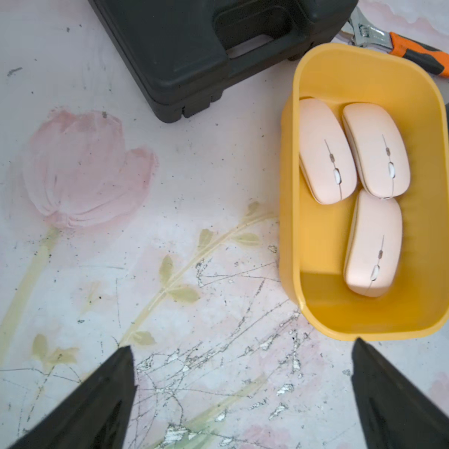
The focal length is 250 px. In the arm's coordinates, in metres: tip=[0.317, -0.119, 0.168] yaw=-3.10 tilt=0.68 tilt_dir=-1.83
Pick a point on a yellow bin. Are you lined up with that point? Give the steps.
Yellow bin: pixel (343, 75)
Spot straight below the gripper: (209, 304)
Gap right in the picture ≈ 0.133 m
Gap up in the picture ≈ 0.219 m
Picture right, in the arm's axes = (cos(yaw), sin(yaw)) = (cos(-3.10), sin(-3.10)) = (-0.999, -0.042)
Picture up, in the arm's axes = (-sin(yaw), cos(yaw)) = (0.042, -0.999)
Move = gap right * picture right + gap up * picture up = 0.133 * (-0.999, -0.042) + 0.219 * (0.042, -0.999) = (-0.124, -0.224) m
Target = tip + move = (0.317, -0.119) + (-0.124, -0.224) = (0.193, -0.343) m
Length of the move = sqrt((-0.124)^2 + (-0.224)^2) = 0.256 m
Lined up (within 0.02 m)? 0.256 >= 0.02, so no
